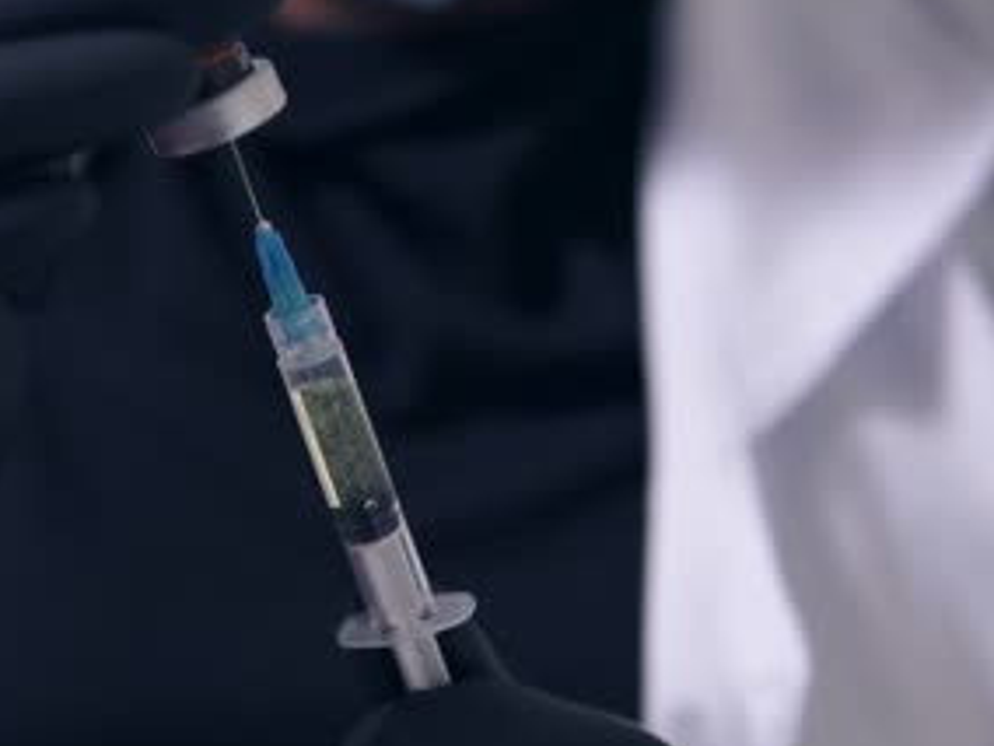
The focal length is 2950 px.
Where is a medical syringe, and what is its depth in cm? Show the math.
Position in the image: (327, 394)
Opposite edges: (208, 57), (432, 688)
Size in pixels = sqrt((432 - 208)**2 + (688 - 57)**2) = 670 px
Physical size ~ 10.0 cm
Distance from the camera = focal length * physical size / size in pixels = 2950 * 10.0 / 670 = 44.0 cm
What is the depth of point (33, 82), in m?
0.420
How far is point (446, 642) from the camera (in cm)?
45.1
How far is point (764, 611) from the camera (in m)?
0.583
